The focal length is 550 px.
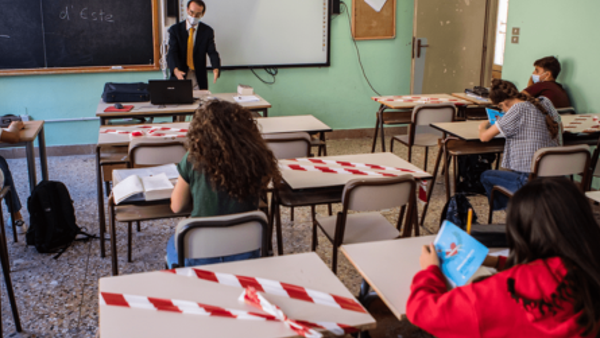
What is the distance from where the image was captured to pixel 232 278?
1768 millimetres

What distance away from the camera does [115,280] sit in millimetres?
1738

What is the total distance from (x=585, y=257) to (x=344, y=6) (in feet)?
17.6

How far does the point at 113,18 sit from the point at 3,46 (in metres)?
1.12

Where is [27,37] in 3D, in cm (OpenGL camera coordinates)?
(-273, 132, -534)

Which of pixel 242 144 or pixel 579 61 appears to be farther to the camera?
pixel 579 61

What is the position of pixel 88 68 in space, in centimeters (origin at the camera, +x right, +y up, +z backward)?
(-221, 105, -561)

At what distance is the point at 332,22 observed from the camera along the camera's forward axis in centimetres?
623

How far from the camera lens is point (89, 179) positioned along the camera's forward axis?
16.2 ft

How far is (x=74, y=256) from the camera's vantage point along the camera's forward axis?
3.39 m

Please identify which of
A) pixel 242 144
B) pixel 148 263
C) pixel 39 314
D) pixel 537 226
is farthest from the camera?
pixel 148 263

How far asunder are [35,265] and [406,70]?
15.7 feet

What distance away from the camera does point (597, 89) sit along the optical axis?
465cm

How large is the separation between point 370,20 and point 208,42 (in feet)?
6.41

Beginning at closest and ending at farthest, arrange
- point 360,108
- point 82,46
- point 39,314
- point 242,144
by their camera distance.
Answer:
1. point 242,144
2. point 39,314
3. point 82,46
4. point 360,108

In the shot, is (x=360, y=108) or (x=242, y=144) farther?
(x=360, y=108)

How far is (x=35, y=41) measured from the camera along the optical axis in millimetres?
5381

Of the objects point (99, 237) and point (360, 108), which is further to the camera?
point (360, 108)

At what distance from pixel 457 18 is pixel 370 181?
457cm

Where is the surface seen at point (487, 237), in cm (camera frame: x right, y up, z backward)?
(69, -25, -208)

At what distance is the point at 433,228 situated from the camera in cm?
396

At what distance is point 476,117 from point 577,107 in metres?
0.82

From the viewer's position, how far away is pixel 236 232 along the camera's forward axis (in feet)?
6.63
